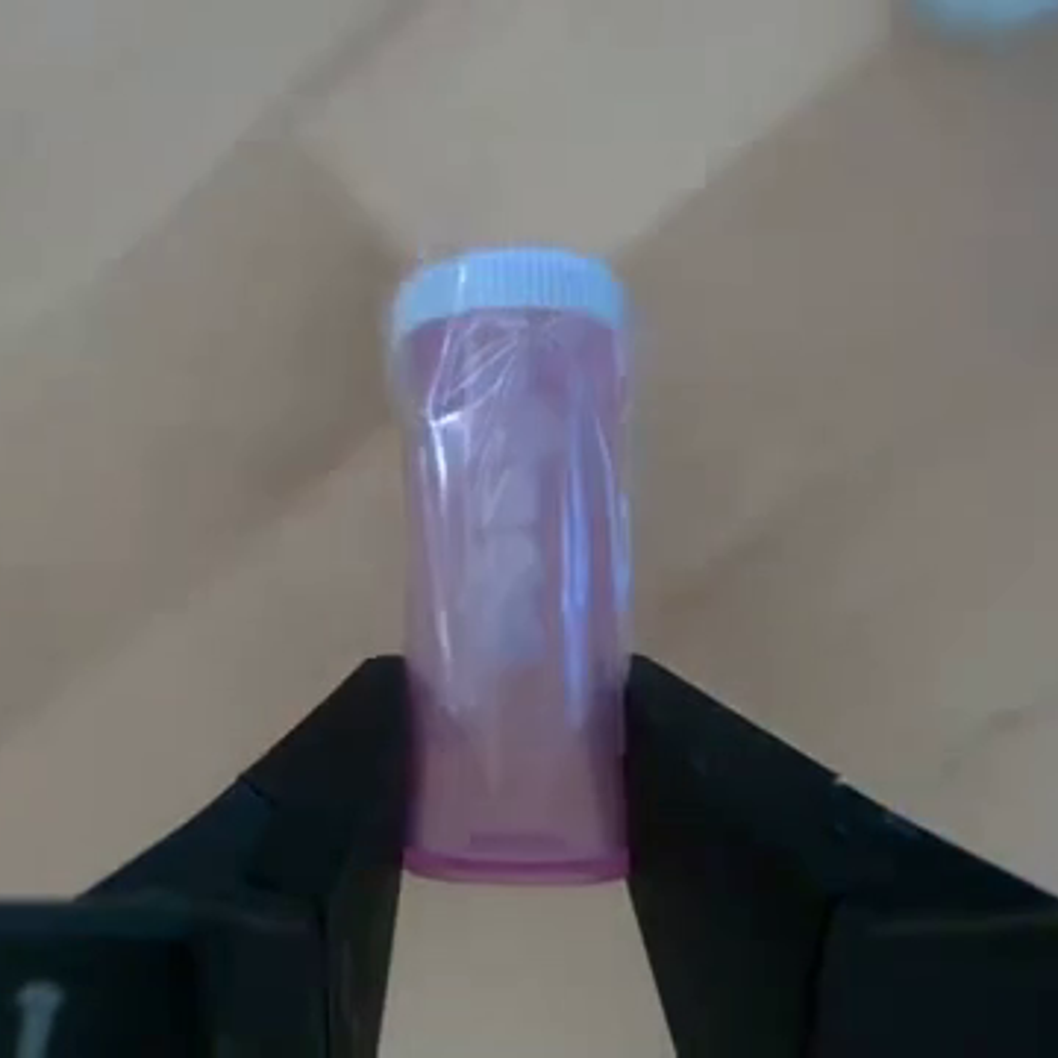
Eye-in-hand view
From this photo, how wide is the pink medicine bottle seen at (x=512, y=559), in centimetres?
2.3
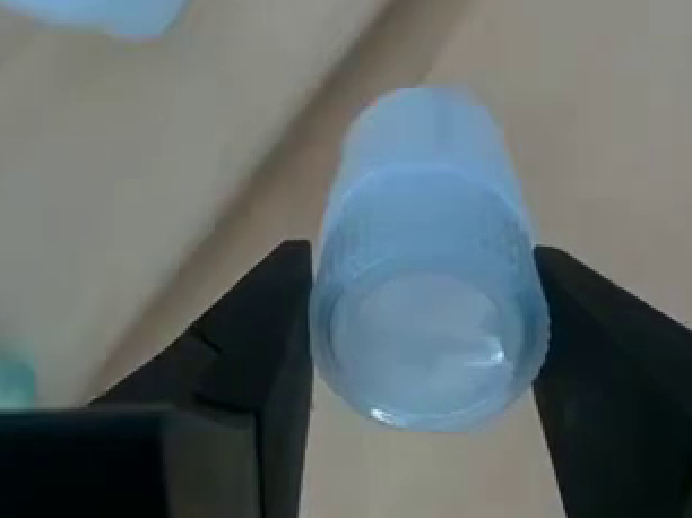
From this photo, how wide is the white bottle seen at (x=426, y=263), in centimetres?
2.7
